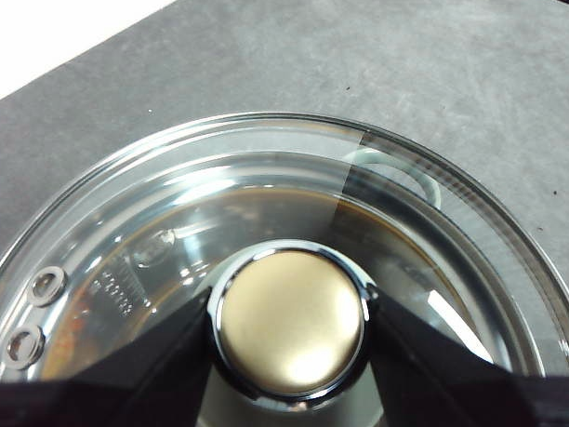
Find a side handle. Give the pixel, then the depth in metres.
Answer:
[394,163], 0.194 metres

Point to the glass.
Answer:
[170, 233]

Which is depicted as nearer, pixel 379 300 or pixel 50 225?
pixel 379 300

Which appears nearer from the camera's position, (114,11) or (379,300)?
(379,300)

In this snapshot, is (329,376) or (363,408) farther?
(363,408)

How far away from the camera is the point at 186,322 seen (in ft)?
0.340

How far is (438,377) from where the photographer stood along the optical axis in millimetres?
79

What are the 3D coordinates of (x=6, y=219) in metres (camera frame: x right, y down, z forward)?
(-0.247, 0.005, 0.380)

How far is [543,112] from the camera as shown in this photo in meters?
0.481

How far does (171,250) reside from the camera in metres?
0.186

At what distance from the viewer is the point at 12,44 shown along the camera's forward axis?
1.467ft

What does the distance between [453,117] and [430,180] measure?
1.064 feet

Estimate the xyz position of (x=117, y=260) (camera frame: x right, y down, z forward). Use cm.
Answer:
(-7.0, 2.0, 17.9)

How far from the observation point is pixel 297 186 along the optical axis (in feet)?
0.651

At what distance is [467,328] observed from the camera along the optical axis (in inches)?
6.48

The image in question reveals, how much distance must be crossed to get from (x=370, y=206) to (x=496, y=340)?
7.2cm

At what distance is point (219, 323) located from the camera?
0.107m

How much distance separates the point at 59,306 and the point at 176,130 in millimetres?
91

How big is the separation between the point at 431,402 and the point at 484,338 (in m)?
0.096
